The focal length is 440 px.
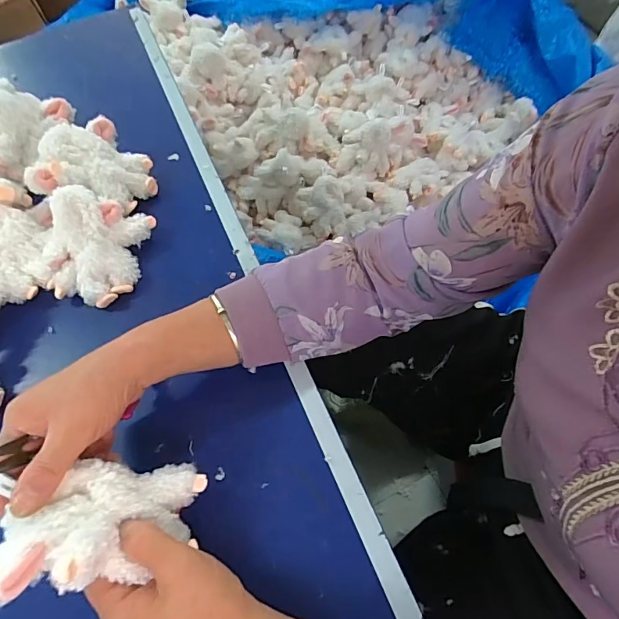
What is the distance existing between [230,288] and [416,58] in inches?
39.99

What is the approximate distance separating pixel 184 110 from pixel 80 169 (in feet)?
0.57

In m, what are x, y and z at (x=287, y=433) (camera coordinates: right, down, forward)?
(-0.021, 0.115, 0.406)

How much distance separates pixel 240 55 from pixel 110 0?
16.11 inches

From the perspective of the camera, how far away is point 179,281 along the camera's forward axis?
48.5 cm

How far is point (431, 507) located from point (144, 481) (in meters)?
0.68

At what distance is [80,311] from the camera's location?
470 mm

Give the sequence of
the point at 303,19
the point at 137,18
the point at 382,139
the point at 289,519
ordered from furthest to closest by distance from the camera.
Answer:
the point at 303,19, the point at 382,139, the point at 137,18, the point at 289,519

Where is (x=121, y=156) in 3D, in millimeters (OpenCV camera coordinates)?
(-218, -177, 515)

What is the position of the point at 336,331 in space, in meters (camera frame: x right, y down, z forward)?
(0.025, 0.021, 0.406)

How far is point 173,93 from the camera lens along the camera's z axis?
0.61 metres

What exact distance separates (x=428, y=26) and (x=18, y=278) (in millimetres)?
1151

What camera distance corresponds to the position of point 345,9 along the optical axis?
3.721ft

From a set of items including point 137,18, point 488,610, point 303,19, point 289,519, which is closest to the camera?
point 289,519

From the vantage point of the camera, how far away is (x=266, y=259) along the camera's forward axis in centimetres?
92.6

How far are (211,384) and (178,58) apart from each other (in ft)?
3.10

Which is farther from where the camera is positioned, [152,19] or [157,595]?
[152,19]

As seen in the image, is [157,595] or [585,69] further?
[585,69]

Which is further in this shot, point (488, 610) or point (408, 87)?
point (408, 87)

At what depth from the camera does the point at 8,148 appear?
0.51m

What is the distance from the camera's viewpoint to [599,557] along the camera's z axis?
0.862 ft

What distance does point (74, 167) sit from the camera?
50.3 centimetres

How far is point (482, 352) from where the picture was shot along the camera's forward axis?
1.645 feet
